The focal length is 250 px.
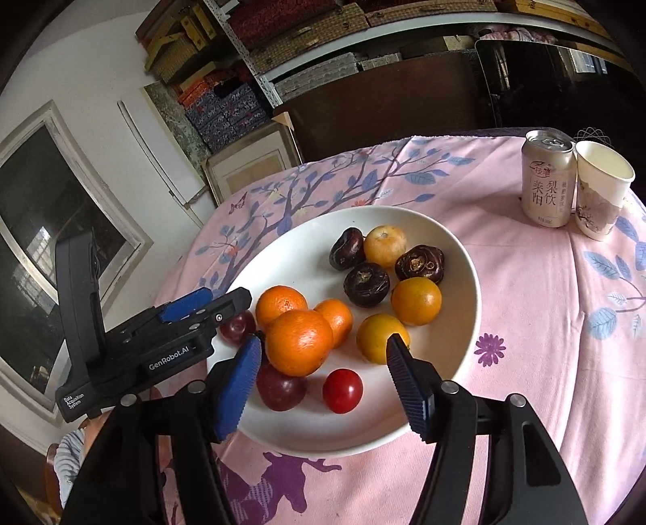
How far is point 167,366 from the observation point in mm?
115

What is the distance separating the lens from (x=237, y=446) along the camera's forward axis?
0.18m

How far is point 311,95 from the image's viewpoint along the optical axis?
874mm

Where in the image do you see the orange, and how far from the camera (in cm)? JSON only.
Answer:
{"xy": [300, 342], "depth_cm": 14.9}

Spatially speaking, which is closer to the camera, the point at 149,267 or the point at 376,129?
the point at 376,129

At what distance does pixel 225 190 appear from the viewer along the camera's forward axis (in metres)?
1.30

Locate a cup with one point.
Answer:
(601, 189)

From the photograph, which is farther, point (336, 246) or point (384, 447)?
point (336, 246)

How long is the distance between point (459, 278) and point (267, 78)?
3.891 ft

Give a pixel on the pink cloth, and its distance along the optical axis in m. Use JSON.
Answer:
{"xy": [524, 323], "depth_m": 0.144}

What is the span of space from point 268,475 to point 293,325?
0.14m

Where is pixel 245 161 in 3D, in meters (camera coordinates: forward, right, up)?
(1.152, -0.411, 0.590)

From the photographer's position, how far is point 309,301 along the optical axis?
25.5 centimetres

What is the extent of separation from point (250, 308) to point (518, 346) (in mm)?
265

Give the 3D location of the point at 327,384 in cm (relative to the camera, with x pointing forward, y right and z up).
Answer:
(15.8, 0.2, -7.4)

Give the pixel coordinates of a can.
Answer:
[546, 179]

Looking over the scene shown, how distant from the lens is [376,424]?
137 millimetres

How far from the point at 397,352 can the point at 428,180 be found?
287 mm

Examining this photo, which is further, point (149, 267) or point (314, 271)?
point (149, 267)

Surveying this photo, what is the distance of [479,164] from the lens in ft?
0.93

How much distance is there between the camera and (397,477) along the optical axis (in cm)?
12.0
